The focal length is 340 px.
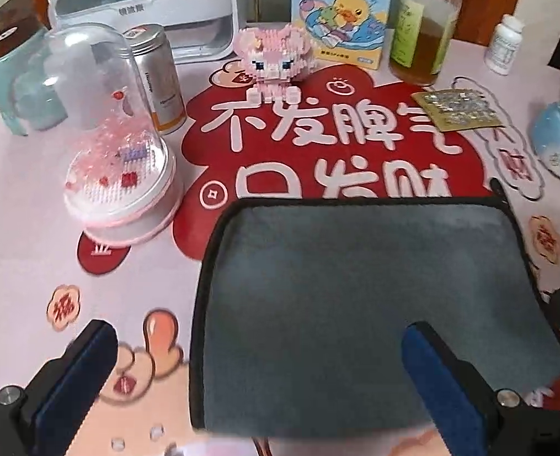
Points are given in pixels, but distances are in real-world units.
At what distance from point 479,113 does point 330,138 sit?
8.71 inches

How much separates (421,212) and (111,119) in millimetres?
264

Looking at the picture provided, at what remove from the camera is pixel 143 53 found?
0.260 metres

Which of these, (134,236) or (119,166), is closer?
(119,166)

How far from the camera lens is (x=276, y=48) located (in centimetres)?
31.6

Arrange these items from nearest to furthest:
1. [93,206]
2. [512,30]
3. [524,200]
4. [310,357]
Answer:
1. [310,357]
2. [93,206]
3. [524,200]
4. [512,30]

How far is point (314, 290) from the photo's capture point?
24.5 cm

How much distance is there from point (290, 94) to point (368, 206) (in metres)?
0.161

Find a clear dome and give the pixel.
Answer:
(109, 130)

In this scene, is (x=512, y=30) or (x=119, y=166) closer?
(x=119, y=166)

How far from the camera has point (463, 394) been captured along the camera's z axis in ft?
0.236

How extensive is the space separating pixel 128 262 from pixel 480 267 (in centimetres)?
30.0

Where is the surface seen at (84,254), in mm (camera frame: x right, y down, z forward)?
(-173, 24, 265)

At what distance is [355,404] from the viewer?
0.634 feet

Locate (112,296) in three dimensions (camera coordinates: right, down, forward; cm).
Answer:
(-13.4, 5.6, 24.7)

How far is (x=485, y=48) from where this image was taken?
49.3 centimetres

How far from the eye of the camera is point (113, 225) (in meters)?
0.243

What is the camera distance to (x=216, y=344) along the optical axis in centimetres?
21.2
